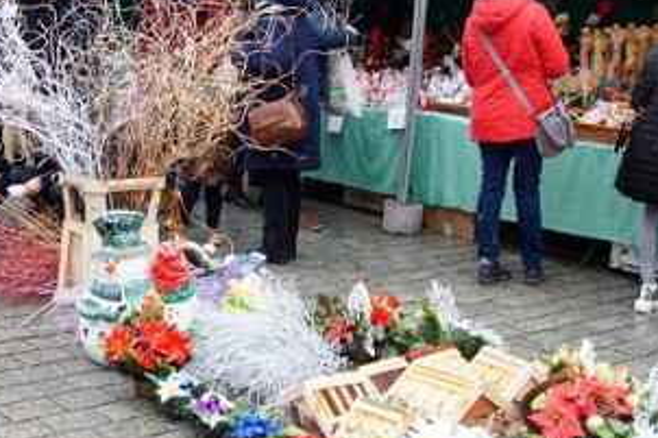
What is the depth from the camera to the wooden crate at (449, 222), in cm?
781.2
